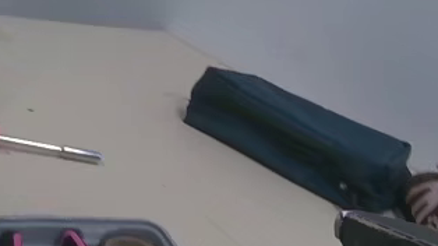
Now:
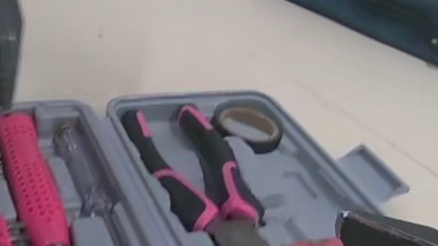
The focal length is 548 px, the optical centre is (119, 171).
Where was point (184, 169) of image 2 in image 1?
out of view
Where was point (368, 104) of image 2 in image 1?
[271, 242]
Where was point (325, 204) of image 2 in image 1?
out of view
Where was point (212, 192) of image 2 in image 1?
out of view
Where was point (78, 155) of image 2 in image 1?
out of view
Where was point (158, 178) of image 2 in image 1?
out of view
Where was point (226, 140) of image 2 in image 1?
out of view
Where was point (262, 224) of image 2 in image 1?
out of view
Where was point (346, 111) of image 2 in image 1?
out of view
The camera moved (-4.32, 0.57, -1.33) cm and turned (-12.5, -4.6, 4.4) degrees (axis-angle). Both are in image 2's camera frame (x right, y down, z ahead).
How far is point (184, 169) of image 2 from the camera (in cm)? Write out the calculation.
Same point in image 1: out of view, so can't triangulate
Depth: about 29.8 cm
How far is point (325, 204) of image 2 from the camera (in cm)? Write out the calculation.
Same point in image 1: out of view, so can't triangulate
Depth: about 29.2 cm
